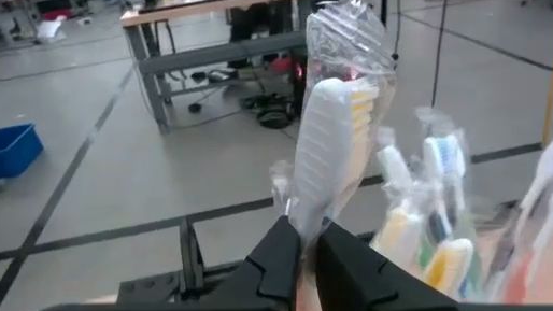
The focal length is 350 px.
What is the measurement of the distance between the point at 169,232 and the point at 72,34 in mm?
5100

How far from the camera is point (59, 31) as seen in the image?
5587 mm

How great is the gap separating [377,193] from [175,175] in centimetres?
115.7

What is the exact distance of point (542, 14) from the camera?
3.914 metres

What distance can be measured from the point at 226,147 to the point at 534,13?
391.5 cm

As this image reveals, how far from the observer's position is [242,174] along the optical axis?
79.01 inches

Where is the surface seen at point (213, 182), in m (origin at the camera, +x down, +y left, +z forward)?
(0.154, 0.359, 1.978)

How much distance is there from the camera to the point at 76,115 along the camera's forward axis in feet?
10.026

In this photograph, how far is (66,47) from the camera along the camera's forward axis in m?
5.177

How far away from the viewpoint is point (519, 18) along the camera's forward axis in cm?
386.8

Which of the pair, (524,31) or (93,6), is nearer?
(524,31)

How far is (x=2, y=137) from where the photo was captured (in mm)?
2454

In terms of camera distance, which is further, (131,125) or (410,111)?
(131,125)

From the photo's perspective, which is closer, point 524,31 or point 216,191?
point 216,191

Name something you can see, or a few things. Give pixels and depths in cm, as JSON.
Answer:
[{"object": "wrapped toothbrush", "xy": [328, 143], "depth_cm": 9.2}]

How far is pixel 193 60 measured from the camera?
7.727 feet

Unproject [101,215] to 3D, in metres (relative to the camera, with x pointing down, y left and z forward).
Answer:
(0.323, 0.938, 1.838)

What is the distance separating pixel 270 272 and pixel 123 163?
2.439 meters
